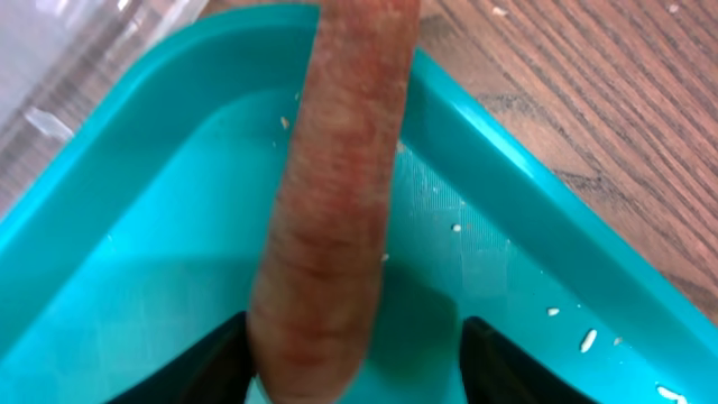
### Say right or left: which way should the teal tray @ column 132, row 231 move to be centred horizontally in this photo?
Right

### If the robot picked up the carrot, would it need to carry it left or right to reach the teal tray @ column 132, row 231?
Left

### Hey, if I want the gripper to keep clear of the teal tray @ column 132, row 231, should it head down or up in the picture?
Down

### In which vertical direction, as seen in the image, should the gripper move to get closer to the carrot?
Up

